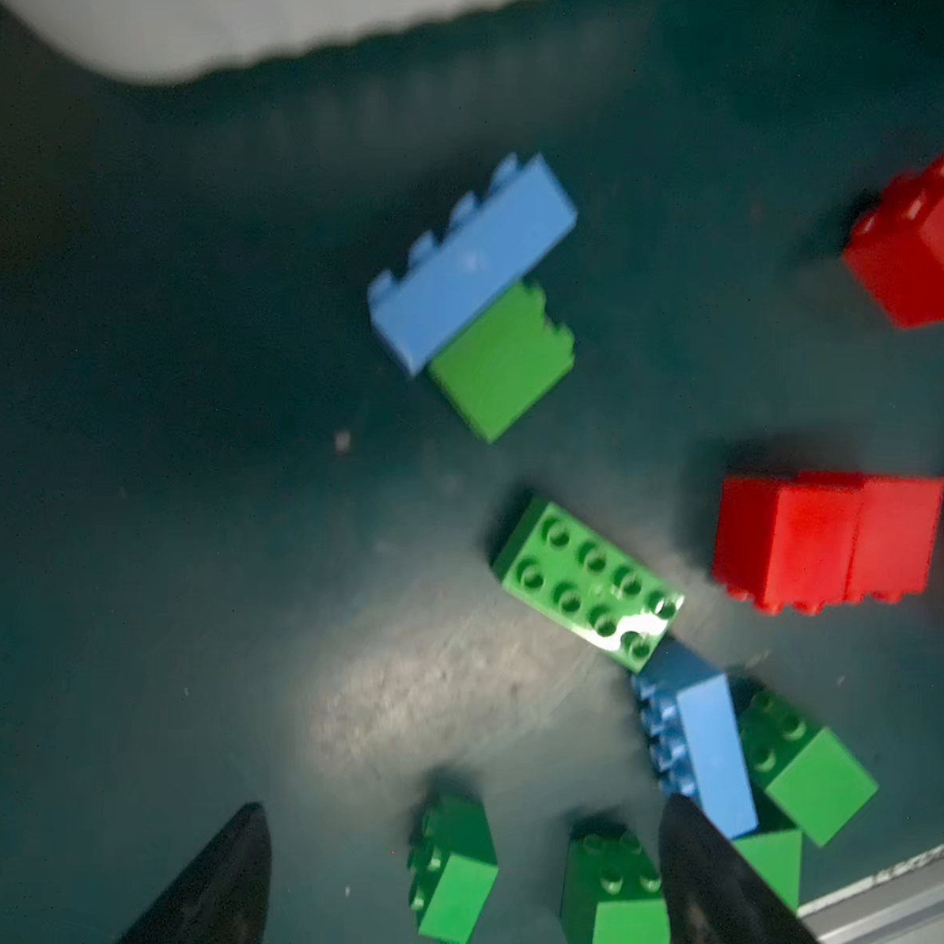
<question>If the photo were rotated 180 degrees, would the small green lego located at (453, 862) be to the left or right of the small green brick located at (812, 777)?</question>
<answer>Right</answer>
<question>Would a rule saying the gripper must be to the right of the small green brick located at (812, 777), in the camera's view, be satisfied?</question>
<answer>No</answer>
